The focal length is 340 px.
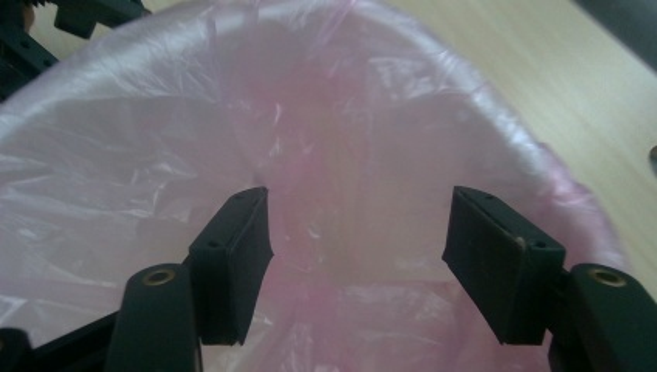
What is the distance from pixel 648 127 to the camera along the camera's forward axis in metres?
0.32

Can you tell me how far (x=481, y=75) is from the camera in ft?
1.03

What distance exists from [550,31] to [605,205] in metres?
0.19

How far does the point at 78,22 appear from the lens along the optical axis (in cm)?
20.1

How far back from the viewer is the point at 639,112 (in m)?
0.32

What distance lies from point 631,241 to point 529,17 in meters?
0.24

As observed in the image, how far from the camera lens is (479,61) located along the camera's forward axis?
0.32 meters

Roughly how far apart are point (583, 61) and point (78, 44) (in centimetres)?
47.0

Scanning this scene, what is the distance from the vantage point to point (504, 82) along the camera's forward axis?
314mm

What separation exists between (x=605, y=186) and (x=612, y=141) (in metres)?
0.05

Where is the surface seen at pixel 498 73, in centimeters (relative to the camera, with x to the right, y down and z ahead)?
(16.2, -10.7, 31.8)

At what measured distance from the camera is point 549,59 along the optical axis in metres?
0.34

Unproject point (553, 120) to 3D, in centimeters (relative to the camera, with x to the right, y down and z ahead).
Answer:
(20.6, -6.0, 30.5)

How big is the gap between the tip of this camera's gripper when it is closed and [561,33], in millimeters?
378

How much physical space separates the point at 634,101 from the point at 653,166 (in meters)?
0.07

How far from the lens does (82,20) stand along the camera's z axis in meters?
0.20

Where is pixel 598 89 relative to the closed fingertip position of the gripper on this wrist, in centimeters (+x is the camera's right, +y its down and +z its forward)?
(25.7, -10.2, 21.6)

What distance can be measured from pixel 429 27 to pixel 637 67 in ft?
0.74

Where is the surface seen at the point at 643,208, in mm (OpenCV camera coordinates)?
(264, 19, 280)

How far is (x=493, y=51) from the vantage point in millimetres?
329
